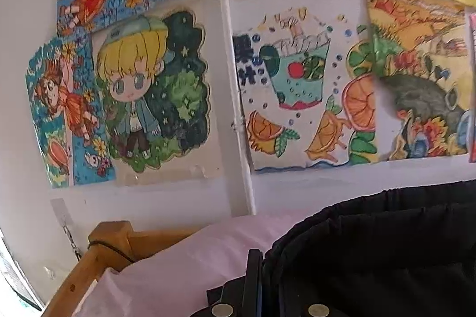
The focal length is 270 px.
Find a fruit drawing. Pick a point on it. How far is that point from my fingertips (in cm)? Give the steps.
Where the fingertips would meet: pixel (262, 256), depth ≈ 13.1 cm
Fruit drawing: pixel (267, 137), depth ≈ 48.2 cm
Ahead = object depth − fingertip depth = 48.2 − 13.1 = 35.1 cm
Right of the fingertips ≈ 0.8 cm
Down from the fingertips ≈ -12.4 cm
Distance = √(ahead² + right² + down²) = √(35.1² + 0.8² + (-12.4)²) = 37.2 cm
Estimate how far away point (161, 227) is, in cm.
57.7
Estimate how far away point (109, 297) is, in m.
0.320
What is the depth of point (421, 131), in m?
0.488
